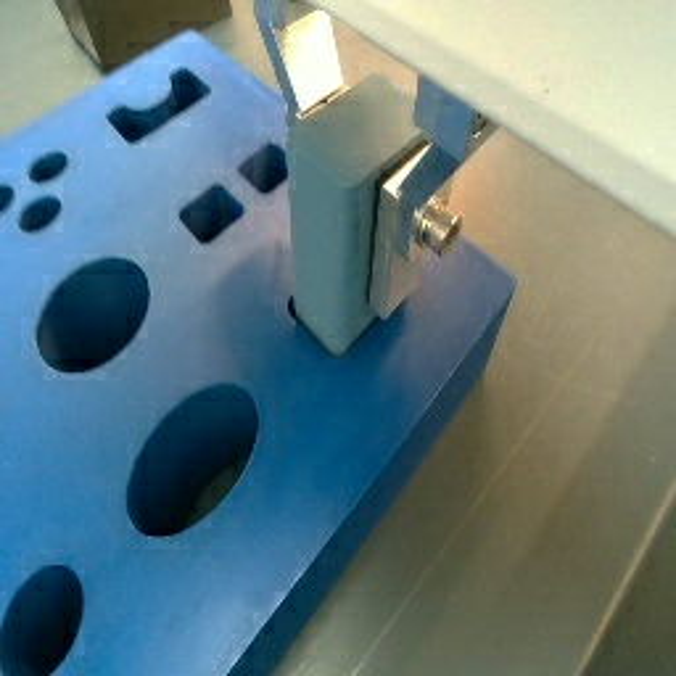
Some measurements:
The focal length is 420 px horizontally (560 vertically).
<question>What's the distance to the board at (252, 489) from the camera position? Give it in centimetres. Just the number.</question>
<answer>12.8</answer>
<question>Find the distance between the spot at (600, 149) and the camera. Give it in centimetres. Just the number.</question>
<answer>6.0</answer>
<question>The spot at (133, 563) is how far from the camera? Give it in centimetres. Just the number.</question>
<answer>11.9</answer>
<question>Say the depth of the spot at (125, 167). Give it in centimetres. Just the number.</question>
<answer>19.6</answer>
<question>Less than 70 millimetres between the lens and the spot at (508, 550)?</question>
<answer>Nope</answer>
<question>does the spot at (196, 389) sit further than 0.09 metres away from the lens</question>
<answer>Yep</answer>
